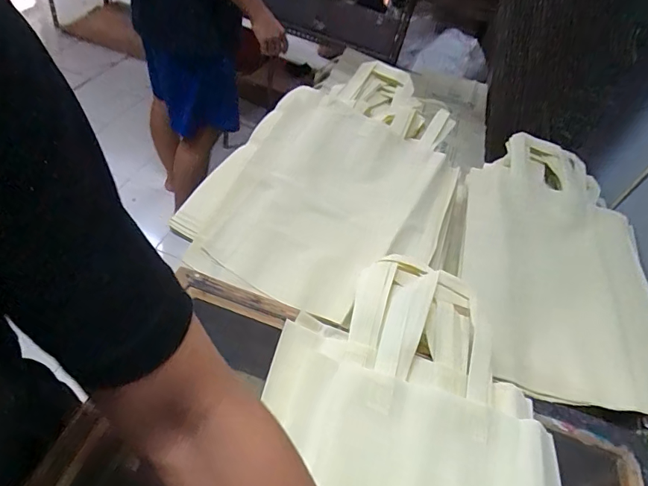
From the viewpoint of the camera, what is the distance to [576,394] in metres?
0.61

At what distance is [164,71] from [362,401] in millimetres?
1372

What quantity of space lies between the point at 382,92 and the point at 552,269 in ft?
1.60

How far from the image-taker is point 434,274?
58.4 centimetres

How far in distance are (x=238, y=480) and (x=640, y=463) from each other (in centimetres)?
47.9

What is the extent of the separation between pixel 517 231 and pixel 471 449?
405mm

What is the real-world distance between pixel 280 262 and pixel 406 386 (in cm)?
24.7

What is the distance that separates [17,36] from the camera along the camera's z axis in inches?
8.24

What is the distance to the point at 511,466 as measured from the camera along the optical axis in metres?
0.44

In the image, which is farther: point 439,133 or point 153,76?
point 153,76

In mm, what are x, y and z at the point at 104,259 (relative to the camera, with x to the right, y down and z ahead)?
(-126, 9, 254)

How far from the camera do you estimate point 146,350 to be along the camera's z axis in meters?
0.26

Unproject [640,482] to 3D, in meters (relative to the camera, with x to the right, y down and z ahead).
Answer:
(0.341, 0.258, 0.475)

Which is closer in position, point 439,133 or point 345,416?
point 345,416

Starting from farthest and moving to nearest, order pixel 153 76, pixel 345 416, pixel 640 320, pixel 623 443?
pixel 153 76 > pixel 640 320 > pixel 623 443 > pixel 345 416

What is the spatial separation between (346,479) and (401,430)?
7.3 cm

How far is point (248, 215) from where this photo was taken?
0.68m

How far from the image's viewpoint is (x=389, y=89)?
924mm

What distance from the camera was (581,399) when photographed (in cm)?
60.3

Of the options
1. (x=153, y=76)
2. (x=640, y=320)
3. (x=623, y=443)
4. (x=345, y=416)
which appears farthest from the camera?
(x=153, y=76)

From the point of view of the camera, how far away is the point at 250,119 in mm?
2398

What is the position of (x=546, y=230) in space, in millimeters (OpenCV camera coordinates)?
(372, -21, 734)

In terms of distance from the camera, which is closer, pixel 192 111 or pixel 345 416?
pixel 345 416
